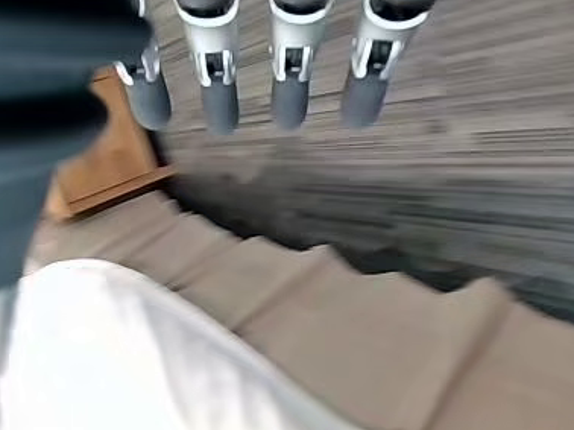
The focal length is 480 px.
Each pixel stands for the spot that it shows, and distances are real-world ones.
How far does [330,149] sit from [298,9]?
0.802 m

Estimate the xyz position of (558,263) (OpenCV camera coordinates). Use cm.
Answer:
(37.9, 6.8, 73.3)

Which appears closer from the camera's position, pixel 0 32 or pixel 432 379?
pixel 0 32

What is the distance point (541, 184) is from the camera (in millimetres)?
700

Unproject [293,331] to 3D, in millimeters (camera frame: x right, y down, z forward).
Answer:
(8, 160, 666)

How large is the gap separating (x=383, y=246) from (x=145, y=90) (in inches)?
32.35

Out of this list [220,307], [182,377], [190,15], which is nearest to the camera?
[190,15]

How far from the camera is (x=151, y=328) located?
711 mm

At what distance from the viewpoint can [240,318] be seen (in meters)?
0.726

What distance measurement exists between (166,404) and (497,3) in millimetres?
655

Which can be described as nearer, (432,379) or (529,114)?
(432,379)

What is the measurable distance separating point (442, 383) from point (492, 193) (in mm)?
332

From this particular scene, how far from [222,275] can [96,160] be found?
0.677 metres

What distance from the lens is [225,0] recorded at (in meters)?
0.138

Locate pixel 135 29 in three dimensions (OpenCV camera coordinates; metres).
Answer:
(-0.024, -0.030, 0.074)

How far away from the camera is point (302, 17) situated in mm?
146

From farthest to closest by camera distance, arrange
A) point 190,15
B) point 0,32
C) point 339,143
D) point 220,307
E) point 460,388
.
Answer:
point 339,143
point 220,307
point 460,388
point 190,15
point 0,32

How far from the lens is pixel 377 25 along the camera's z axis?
0.132 metres

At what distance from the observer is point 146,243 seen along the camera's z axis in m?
0.980

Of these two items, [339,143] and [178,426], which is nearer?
[178,426]

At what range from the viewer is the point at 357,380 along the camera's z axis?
0.573 metres

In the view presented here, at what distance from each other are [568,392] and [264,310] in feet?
1.234

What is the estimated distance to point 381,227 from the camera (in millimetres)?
932
